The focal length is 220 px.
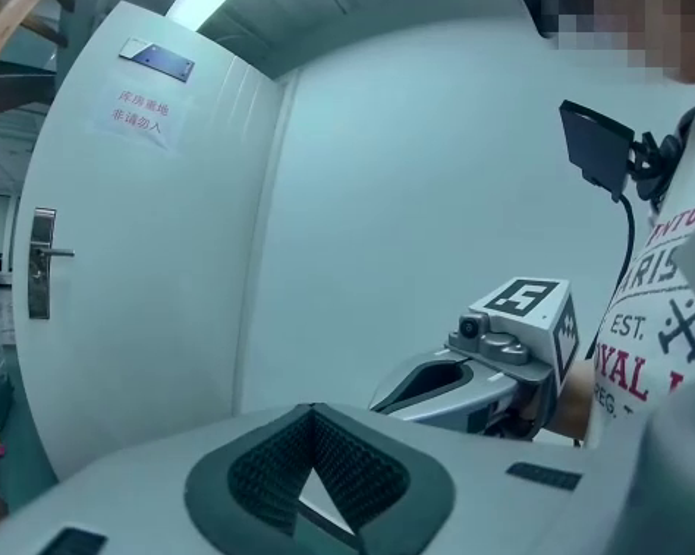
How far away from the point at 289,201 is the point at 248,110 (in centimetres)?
50.6

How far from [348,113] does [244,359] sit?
119.5 cm

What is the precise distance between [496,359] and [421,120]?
2.763 ft

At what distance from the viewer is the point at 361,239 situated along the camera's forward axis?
0.765 m

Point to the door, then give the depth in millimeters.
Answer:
[148,290], 604 millimeters

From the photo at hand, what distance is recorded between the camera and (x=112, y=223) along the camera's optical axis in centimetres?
47.9

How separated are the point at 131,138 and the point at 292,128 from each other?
0.676 metres

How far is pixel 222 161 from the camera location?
0.790 meters

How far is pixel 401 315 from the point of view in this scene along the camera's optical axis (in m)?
0.697

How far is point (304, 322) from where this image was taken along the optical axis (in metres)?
0.829

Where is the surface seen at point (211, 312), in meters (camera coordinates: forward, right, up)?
(0.828, -0.579, -0.145)

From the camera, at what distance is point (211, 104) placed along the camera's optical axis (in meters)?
0.701

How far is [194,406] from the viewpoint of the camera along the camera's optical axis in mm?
758

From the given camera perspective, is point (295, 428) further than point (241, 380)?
No

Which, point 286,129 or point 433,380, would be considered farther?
point 286,129

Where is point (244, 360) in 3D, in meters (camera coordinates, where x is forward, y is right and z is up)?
(0.943, -0.494, -0.403)

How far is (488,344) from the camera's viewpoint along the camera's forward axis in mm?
162

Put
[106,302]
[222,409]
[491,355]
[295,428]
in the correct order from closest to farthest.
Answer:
1. [295,428]
2. [491,355]
3. [106,302]
4. [222,409]
